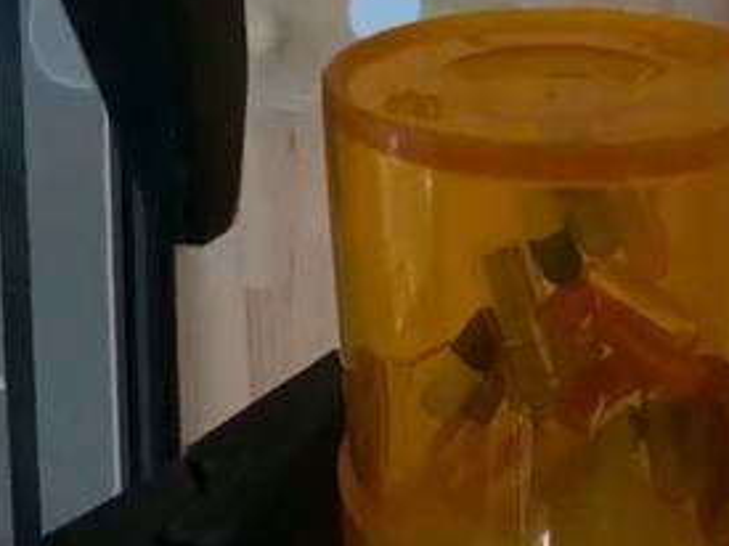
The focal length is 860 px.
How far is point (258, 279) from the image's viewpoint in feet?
1.285

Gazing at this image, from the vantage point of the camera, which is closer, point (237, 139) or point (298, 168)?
point (237, 139)

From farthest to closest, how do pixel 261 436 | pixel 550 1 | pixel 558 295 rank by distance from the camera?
pixel 550 1 > pixel 261 436 > pixel 558 295

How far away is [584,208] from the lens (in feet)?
0.192

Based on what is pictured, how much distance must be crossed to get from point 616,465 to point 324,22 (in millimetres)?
329

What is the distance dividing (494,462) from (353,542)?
0.086 feet

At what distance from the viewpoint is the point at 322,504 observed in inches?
3.35

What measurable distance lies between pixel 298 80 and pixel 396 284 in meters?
0.323

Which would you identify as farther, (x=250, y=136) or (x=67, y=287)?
(x=67, y=287)

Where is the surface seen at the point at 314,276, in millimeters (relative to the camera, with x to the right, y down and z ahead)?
(-21, 2, 379)

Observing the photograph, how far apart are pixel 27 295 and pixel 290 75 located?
1414 millimetres

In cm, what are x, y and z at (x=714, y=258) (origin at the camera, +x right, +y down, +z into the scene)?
(2.6, -0.1, 6.2)

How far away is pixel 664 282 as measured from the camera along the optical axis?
6.1 centimetres

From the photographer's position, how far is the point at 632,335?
0.061 m

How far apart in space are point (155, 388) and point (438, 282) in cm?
36.0

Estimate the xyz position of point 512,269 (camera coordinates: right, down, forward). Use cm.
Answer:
(1.1, 0.0, 6.1)

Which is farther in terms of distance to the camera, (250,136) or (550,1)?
(250,136)

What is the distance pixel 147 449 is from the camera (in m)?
0.406

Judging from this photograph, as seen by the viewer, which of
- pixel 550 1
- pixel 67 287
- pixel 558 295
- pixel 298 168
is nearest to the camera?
pixel 558 295

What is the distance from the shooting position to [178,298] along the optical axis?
41.2cm

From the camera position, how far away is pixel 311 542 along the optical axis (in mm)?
82

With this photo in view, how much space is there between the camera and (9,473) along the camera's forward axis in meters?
1.707
